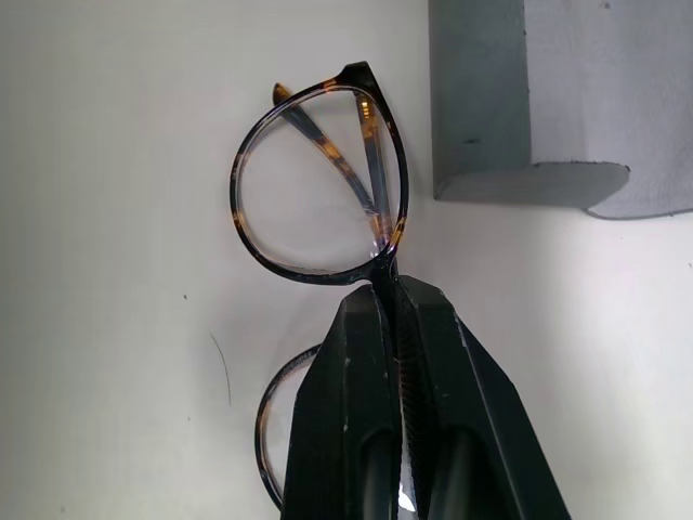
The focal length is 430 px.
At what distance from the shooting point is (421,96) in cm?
11.9

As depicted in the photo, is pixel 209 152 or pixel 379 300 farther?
pixel 209 152

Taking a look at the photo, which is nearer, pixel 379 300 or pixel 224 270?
pixel 379 300

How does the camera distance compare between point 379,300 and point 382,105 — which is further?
point 382,105

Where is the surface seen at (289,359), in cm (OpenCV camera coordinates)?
(-1.3, 2.5, 10.8)

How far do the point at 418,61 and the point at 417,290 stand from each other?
0.239 ft

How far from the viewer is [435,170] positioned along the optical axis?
0.113 meters

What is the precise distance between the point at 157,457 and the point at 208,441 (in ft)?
0.042

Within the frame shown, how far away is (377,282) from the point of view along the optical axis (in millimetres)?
98

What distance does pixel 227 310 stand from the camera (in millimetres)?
110

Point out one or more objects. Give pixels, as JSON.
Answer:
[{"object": "wire-rimmed glasses", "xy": [314, 184]}]

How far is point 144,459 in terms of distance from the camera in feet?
0.342

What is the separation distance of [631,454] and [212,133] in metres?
0.148

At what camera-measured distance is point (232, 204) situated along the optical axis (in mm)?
111

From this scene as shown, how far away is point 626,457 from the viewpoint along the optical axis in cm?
12.1

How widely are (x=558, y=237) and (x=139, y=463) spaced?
12.9cm

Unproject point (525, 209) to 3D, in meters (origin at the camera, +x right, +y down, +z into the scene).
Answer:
(0.054, -0.014, 0.124)

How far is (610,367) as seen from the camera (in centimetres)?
12.5
